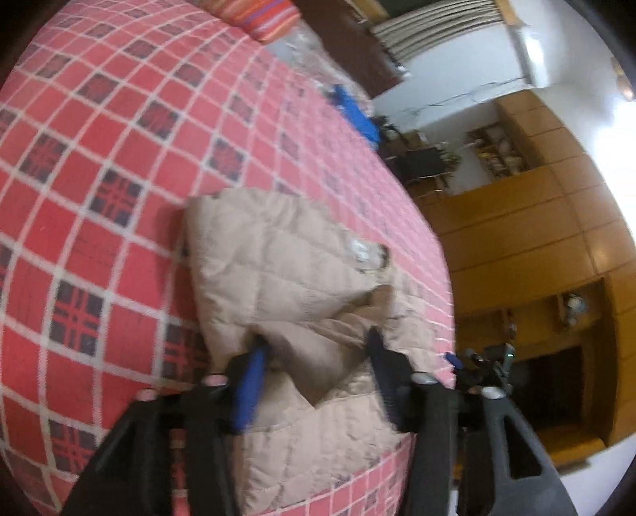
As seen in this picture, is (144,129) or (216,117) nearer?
(144,129)

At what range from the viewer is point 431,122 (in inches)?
94.59

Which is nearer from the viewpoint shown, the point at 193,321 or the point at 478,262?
the point at 193,321

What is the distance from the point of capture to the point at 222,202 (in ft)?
0.662

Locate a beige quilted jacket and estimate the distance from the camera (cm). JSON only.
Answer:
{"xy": [286, 270], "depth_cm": 22.6}

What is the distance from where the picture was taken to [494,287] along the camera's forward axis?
149.6 centimetres

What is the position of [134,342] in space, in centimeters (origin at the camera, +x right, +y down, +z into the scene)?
(-14.0, 5.5, 14.1)

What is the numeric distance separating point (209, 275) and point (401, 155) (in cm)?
243.7

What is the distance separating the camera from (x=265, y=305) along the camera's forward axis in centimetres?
19.8

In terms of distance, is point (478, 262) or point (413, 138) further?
point (413, 138)

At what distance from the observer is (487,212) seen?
1679mm

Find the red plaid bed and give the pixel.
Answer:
(99,158)

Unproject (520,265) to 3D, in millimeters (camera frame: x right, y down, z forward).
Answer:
(1530, -35, 1373)

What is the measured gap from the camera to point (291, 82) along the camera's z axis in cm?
41.9

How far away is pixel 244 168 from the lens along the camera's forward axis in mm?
270

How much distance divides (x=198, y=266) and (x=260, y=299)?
0.058 m

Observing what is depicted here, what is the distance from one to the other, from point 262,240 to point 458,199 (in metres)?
2.247

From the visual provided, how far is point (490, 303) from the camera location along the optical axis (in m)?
1.486

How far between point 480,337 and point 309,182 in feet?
6.489
